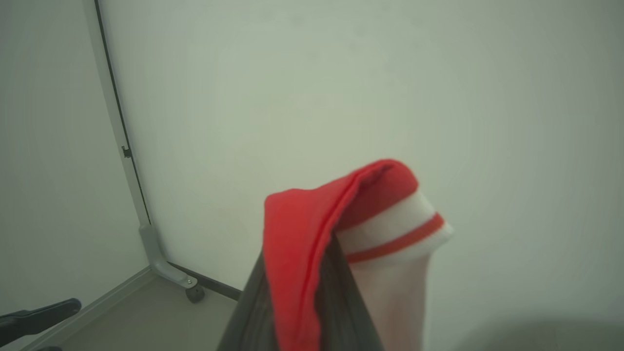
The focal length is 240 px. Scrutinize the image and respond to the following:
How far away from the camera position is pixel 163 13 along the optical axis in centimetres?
50.0

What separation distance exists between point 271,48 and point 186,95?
0.850 ft

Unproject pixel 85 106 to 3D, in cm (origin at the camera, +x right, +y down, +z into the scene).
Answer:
(-59.1, -23.3, 59.2)

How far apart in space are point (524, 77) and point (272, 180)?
1.529 ft

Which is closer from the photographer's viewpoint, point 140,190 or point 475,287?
point 475,287

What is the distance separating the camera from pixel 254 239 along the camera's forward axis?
25.26 inches

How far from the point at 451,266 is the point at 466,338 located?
183mm

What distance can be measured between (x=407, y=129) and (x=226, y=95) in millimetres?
382

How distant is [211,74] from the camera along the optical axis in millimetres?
510

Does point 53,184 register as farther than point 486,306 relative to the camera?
Yes

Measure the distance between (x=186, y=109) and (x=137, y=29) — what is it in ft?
0.732

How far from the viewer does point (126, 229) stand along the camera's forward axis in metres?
0.733

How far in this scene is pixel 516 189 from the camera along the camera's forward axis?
13.89 inches

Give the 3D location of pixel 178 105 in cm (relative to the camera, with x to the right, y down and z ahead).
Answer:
(-33.1, -22.3, 58.1)

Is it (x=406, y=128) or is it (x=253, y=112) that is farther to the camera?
(x=253, y=112)

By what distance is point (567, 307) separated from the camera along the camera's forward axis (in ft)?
1.237

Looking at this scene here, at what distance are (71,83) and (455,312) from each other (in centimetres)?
103.5

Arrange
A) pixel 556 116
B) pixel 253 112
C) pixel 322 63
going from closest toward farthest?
pixel 556 116 < pixel 322 63 < pixel 253 112

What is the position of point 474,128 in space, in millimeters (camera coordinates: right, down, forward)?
(244, -100, 348)

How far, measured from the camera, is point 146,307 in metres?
0.742

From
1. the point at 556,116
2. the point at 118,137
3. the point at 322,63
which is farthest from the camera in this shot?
the point at 118,137

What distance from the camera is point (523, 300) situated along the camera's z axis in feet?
1.334

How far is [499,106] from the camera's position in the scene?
325 millimetres
